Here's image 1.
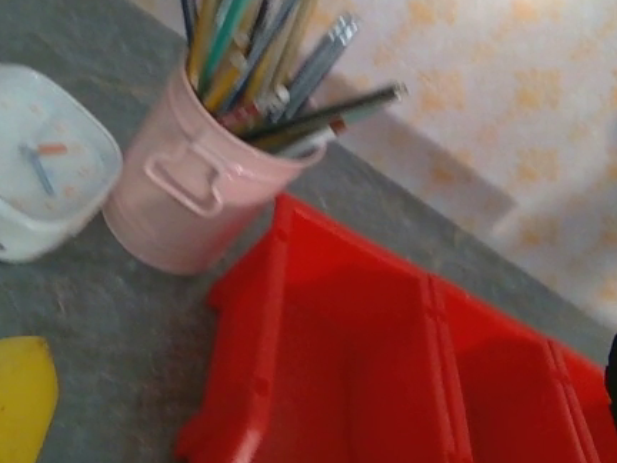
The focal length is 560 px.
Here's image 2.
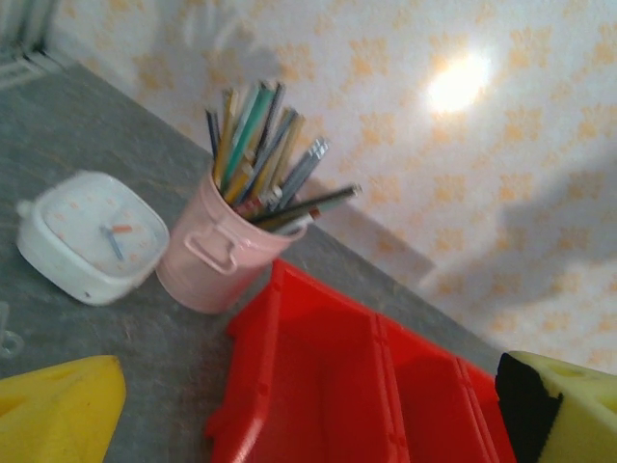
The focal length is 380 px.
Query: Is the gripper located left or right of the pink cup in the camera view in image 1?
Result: Right
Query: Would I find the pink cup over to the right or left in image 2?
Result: Left
